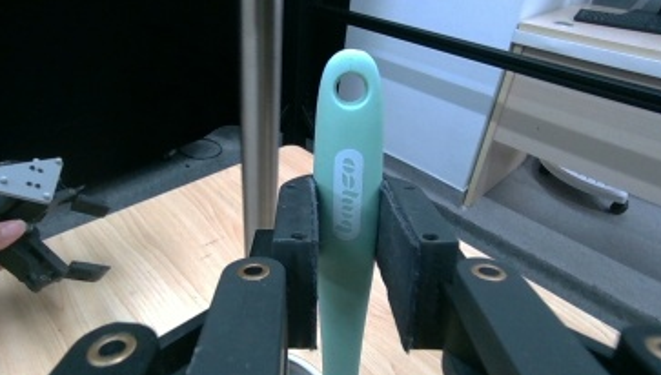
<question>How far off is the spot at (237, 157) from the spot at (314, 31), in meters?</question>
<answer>Roughly 0.664 meters.</answer>
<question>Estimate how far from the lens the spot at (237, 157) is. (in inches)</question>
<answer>Roughly 71.8 inches.</answer>
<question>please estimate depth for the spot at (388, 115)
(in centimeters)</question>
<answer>Roughly 177.1 centimeters.</answer>
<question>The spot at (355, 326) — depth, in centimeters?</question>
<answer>Roughly 12.7 centimeters.</answer>
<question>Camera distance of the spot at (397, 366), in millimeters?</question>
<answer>Roughly 420 millimeters.</answer>
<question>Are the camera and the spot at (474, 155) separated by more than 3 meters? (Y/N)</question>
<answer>N.</answer>
